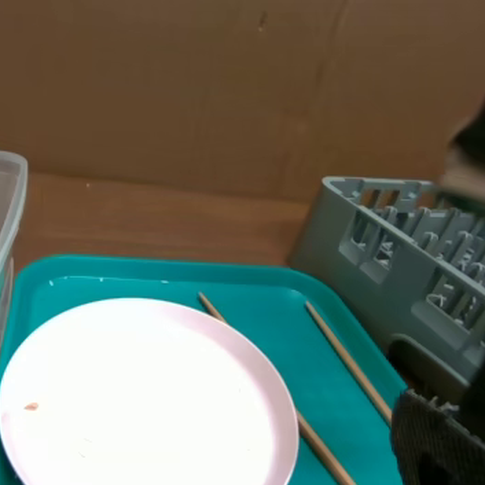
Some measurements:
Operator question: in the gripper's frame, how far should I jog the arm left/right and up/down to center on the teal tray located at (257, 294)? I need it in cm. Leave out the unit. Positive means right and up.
[+7.4, -16.2]
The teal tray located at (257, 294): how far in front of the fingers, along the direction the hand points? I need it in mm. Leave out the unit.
302
